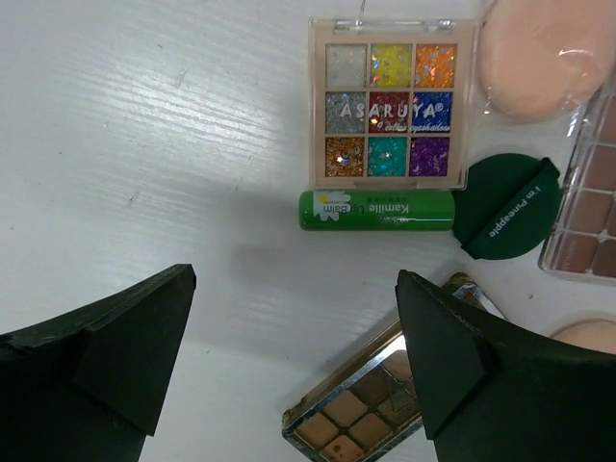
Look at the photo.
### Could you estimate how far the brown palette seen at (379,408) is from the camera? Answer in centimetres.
It's roughly 20.5 centimetres from the lens.

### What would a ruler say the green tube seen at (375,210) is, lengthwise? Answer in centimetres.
Around 6.9 centimetres, longest side.

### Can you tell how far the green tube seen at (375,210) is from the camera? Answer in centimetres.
Its depth is about 16.5 centimetres.

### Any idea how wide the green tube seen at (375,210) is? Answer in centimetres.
Close to 1.8 centimetres.

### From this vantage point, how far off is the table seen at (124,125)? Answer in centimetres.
Maybe 17.2 centimetres.

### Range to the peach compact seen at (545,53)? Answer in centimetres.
I'd estimate 16.1 centimetres.

